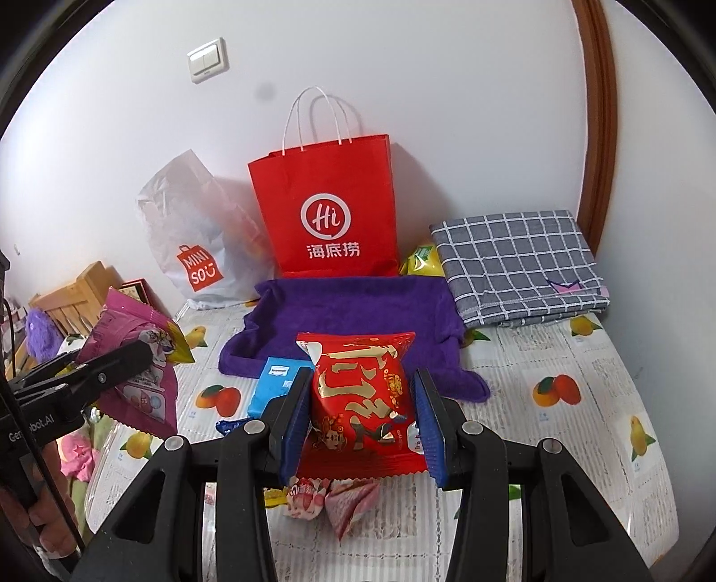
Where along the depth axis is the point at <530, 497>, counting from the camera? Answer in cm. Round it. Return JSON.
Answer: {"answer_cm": 5}
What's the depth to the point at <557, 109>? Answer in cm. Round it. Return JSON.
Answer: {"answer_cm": 35}
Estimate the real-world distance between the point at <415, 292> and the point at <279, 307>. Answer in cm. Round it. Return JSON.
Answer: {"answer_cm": 25}
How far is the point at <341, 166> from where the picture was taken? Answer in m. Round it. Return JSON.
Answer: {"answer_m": 0.38}
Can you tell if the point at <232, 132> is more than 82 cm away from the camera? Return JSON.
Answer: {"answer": false}
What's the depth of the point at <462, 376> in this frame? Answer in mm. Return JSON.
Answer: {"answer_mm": 313}
